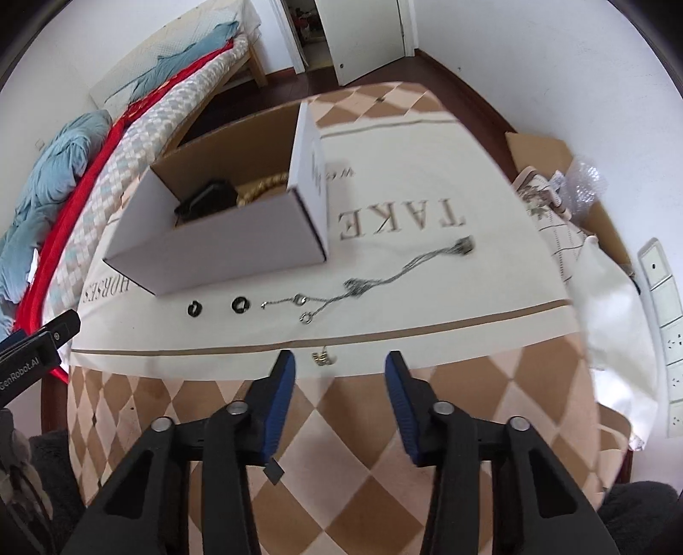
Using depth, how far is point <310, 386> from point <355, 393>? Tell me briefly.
My estimate is 0.029m.

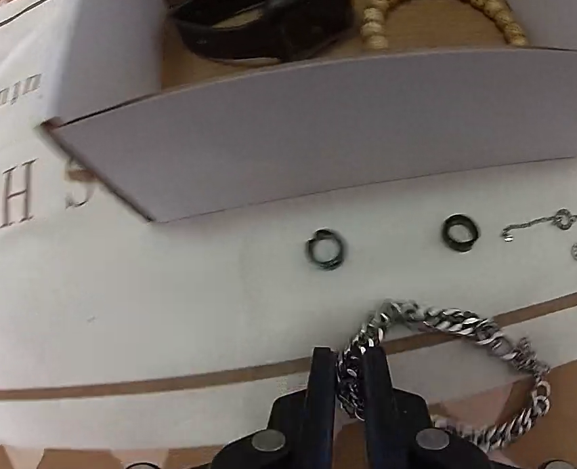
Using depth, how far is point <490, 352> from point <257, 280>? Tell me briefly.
My estimate is 0.084m.

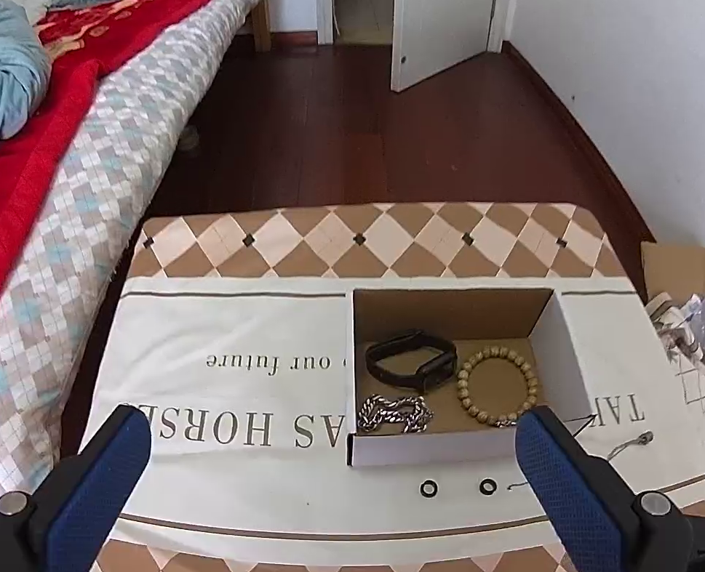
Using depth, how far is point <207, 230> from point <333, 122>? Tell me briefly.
My estimate is 1.134m.

